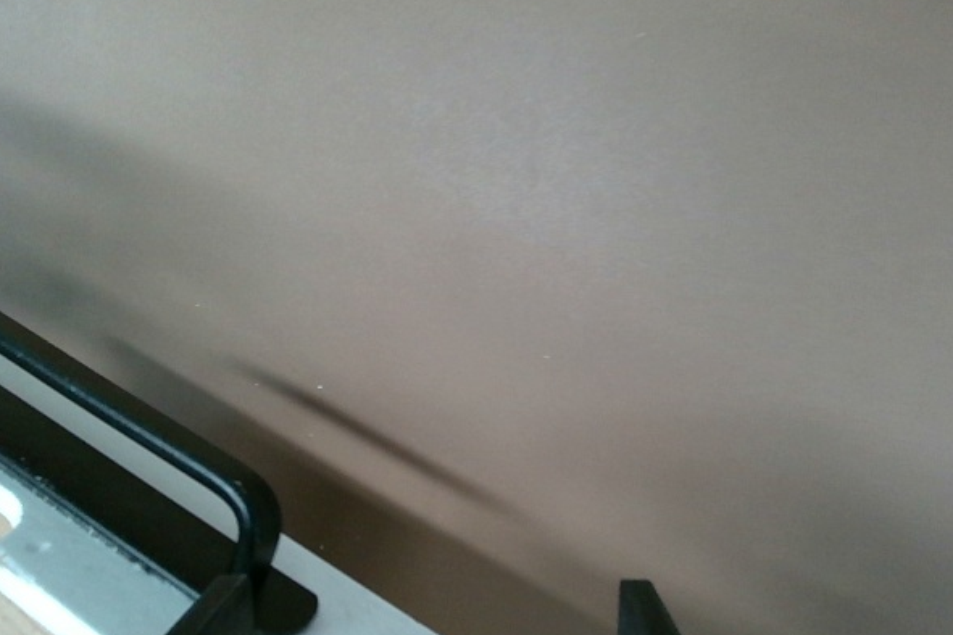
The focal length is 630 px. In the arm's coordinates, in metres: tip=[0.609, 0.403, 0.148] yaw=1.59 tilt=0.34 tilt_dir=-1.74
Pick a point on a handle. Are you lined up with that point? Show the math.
Handle: pixel (124, 427)
Where the gripper would land: (555, 472)
Gap right in the picture ≈ -0.104 m
Gap up in the picture ≈ 0.040 m
Picture right, in the arm's axes = (cos(yaw), sin(yaw)) = (cos(1.59), sin(1.59)) = (-0.019, 1.000)
Picture up, in the arm's axes = (-sin(yaw), cos(yaw)) = (-1.000, -0.019)
Move = gap right · picture right + gap up · picture up = -0.104 · (-0.019, 1.000) + 0.040 · (-1.000, -0.019) = (-0.038, -0.105) m
Goal = tip + move = (0.609, 0.403) + (-0.038, -0.105) = (0.571, 0.298) m
Length of the move = √((-0.038)² + (-0.105)²) = 0.112 m
Lined up (within 0.02 m)? 0.112 ≥ 0.02, so no
